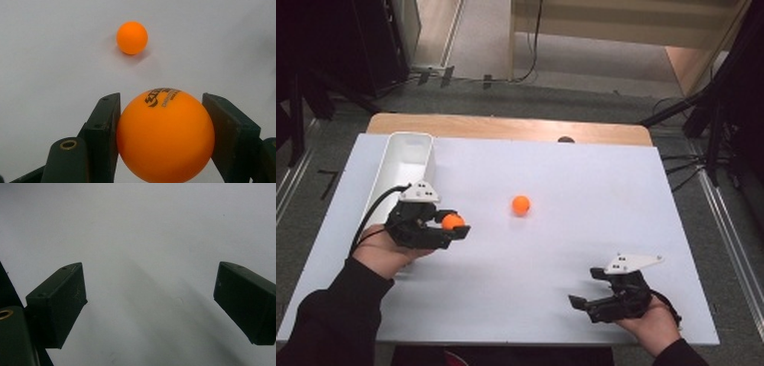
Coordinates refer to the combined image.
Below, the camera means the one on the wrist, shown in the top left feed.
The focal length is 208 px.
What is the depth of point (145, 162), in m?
0.079
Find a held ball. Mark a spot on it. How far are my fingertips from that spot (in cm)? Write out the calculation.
Where the fingertips would meet: at (159, 119), depth ~ 11.2 cm
Held ball: at (165, 135), depth ~ 7.7 cm
Forward = object depth - fingertip depth = 7.7 - 11.2 = -3.5 cm
Right of the fingertips ~ -0.1 cm
Down from the fingertips ~ 0.4 cm
Distance = sqrt(forward**2 + right**2 + down**2) = sqrt((-3.5)**2 + (-0.1)**2 + 0.4**2) = 3.5 cm
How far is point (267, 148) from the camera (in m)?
0.068
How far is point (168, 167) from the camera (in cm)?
7.8
